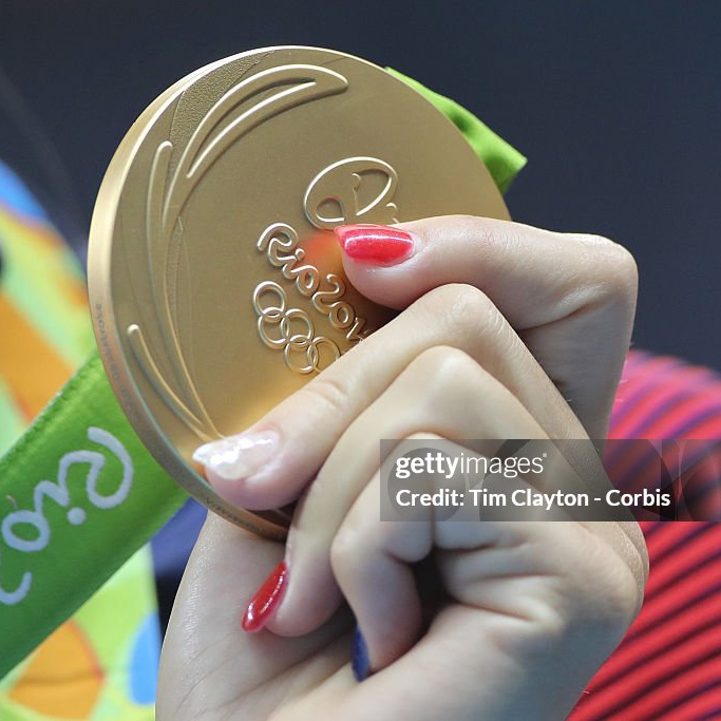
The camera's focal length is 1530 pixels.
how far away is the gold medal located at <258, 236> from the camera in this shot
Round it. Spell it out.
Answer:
twenty-six centimetres
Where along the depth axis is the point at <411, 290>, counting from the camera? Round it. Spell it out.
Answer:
twenty-seven centimetres
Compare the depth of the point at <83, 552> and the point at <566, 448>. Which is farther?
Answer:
the point at <83, 552>
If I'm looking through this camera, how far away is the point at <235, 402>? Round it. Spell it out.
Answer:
twenty-six centimetres
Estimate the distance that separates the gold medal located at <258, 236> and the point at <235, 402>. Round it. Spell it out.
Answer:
three centimetres
